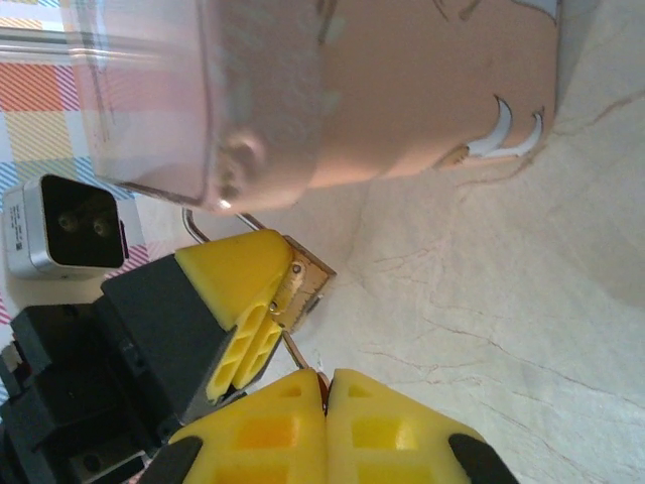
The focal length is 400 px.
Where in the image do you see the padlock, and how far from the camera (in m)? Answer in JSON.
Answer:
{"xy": [307, 285], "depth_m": 0.148}

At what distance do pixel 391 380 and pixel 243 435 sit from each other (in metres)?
0.12

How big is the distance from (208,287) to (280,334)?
2.17 inches

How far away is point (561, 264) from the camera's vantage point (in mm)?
103

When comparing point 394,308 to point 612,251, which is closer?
point 612,251

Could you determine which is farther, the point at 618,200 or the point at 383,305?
the point at 383,305

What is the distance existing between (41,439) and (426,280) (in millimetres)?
133

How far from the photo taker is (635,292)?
0.296 ft

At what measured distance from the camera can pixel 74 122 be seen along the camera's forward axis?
0.71 meters

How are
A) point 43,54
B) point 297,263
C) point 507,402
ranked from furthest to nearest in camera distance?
point 43,54 > point 297,263 > point 507,402

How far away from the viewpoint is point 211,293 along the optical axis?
132 mm

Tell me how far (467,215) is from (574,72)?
4.7 cm

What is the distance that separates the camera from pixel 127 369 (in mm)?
144

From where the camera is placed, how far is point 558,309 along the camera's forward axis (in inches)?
4.15

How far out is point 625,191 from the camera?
3.46 inches

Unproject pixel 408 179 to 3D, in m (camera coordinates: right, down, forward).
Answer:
(0.033, -0.023, 0.142)

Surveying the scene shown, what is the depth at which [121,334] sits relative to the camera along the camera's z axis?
0.14m

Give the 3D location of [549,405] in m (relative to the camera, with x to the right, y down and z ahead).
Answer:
(0.067, 0.047, 0.113)

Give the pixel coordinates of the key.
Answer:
(294, 351)
